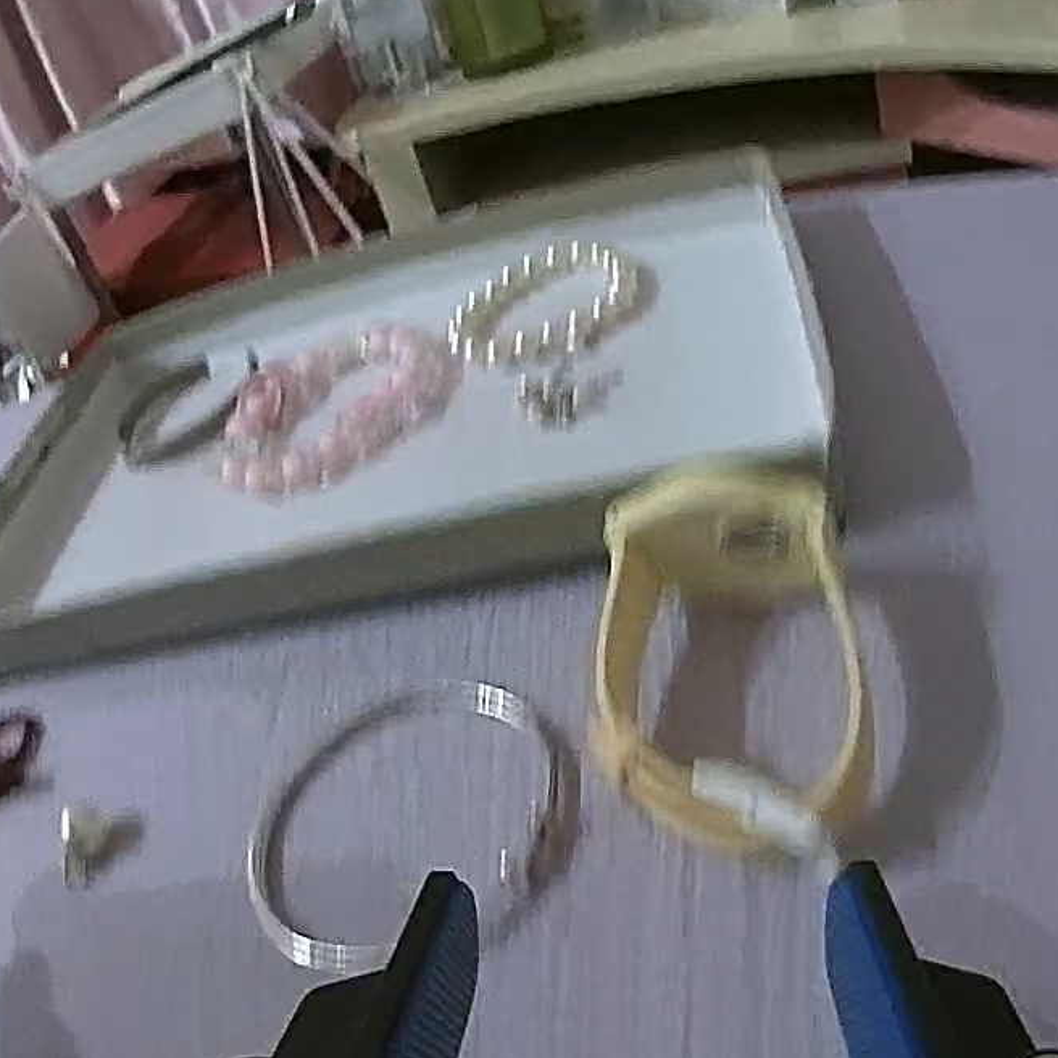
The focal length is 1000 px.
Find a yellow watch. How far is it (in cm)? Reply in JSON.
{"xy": [749, 537], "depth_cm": 19.9}
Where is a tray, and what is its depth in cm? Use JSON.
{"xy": [86, 560], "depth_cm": 30.6}
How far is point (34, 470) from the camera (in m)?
0.33
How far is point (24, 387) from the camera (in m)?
0.79
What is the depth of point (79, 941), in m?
0.20
